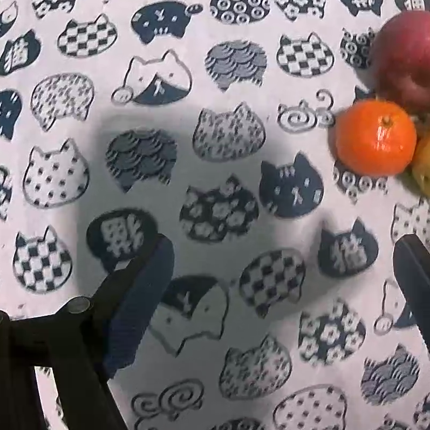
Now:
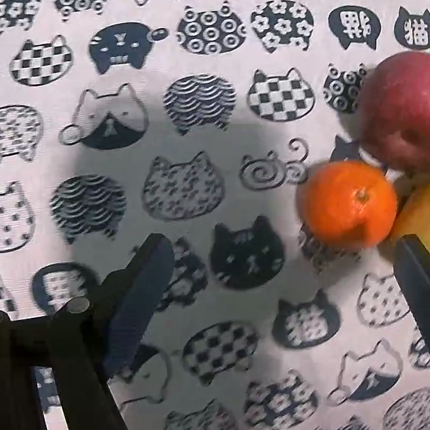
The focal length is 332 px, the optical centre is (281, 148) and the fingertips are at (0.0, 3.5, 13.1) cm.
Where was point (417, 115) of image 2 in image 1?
[424, 63]
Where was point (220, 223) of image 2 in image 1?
[265, 161]
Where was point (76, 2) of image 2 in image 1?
out of view
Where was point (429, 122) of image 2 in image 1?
out of view
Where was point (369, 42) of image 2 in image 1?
[374, 10]
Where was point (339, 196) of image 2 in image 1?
[367, 126]
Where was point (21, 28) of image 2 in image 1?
[64, 11]
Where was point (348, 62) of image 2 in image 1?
[358, 26]
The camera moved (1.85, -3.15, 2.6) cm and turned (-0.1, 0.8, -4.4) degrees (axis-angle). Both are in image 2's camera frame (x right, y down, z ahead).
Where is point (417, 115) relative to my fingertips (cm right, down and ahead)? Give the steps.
In image 1: (424, 63)
Lens distortion: too large to triangulate
Depth ~ 15.4 cm
Right of the camera ~ 6.7 cm
Down from the camera ~ -1.7 cm
Offset = (right, down, depth) - fingertips = (6.7, -1.7, 15.4) - (0.0, 3.5, 13.1) = (6.7, -5.2, 2.3) cm
Between the fingers? no
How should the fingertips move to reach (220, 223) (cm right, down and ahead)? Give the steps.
In image 1: (265, 161)
Lens distortion: small
Without the rotation = (265, 161) rotated by (0.1, -0.8, 4.4) degrees = (259, 159)
Disparity in y = 159 - 223 = -64 px
Pixels from centre = 159 - 148 = 11 px
Depth = (focal length * move down - pixels from centre * move ahead) / disparity = (332 * (-3.15) - 11 * 2.6) / (-64) = (-1045.8 - 28.6) / (-64) = -1074.4 / (-64) = 16.8 cm
Right of the camera = (x - centre x) * depth / focal length = (220 - 281) * 16.8 / 332 = -3.1 cm
Down from the camera = (y - centre y) * depth / focal length = (223 - 148) * 16.8 / 332 = 3.8 cm
Offset = (right, down, depth) - fingertips = (-3.1, 3.8, 16.8) - (0.0, 3.5, 13.1) = (-3.1, 0.3, 3.7) cm
Between the fingers? no
